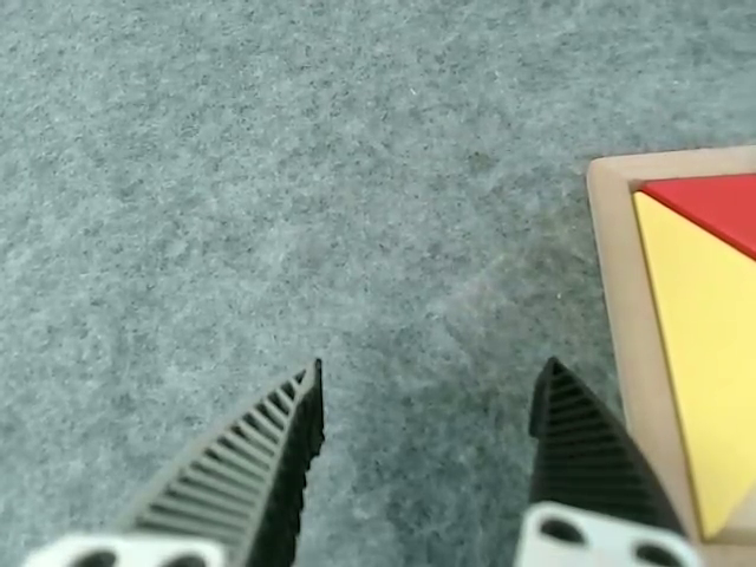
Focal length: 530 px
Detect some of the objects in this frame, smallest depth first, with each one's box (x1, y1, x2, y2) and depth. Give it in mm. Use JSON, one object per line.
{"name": "yellow triangle block", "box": [634, 193, 756, 539], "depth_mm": 150}
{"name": "red triangle block", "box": [641, 175, 756, 260], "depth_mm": 159}
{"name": "wooden puzzle tray", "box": [587, 146, 756, 567], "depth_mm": 159}

